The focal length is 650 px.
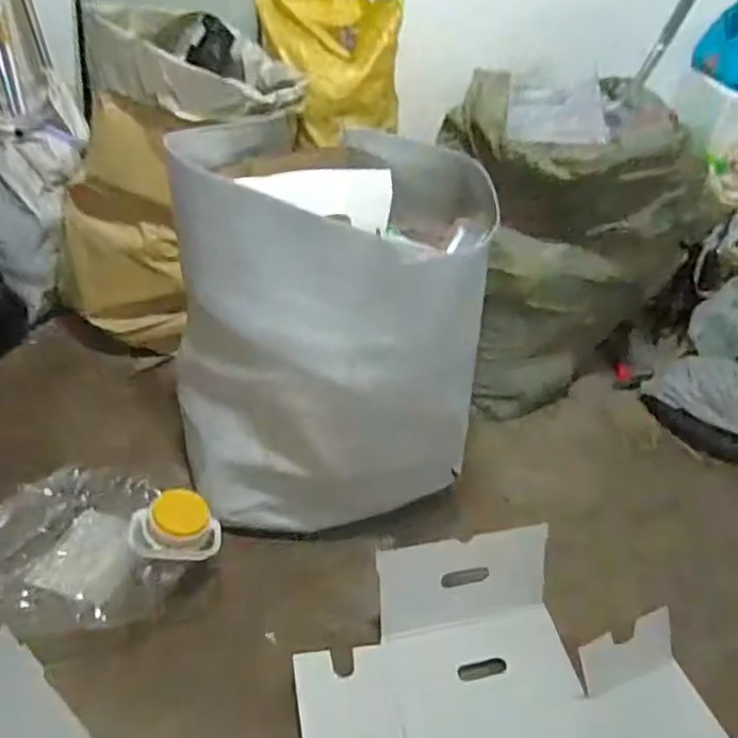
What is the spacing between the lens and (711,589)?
1.090 m

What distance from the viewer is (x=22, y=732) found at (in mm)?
769

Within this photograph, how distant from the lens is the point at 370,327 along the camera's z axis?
2.972 feet

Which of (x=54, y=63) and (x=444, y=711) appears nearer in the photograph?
(x=444, y=711)

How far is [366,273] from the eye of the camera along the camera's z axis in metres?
0.865

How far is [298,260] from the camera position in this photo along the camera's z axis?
0.892 metres

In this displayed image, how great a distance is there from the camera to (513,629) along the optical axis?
97.8 centimetres

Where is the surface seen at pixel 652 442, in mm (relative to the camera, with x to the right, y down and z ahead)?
(676, 175, 1507)

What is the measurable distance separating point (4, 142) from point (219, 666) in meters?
1.295

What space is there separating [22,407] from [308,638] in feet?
3.404

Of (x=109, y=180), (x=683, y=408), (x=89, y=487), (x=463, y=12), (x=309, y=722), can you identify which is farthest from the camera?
(x=463, y=12)

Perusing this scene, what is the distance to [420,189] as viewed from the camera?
46.48 inches

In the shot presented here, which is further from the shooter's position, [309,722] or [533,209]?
[533,209]

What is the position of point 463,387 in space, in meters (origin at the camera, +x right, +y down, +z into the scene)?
(0.164, 0.032, 1.107)

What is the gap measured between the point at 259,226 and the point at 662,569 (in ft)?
3.045

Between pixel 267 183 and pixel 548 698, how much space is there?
0.906 metres

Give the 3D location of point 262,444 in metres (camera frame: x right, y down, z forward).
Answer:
(-0.178, 0.128, 1.090)

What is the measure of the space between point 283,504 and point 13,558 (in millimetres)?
426

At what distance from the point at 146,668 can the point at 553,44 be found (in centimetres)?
235.7

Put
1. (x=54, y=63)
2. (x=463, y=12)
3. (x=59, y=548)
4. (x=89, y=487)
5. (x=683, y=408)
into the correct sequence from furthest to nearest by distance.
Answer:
1. (x=463, y=12)
2. (x=54, y=63)
3. (x=683, y=408)
4. (x=89, y=487)
5. (x=59, y=548)

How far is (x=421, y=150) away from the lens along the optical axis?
115.8 cm

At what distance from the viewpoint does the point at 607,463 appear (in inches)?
58.82
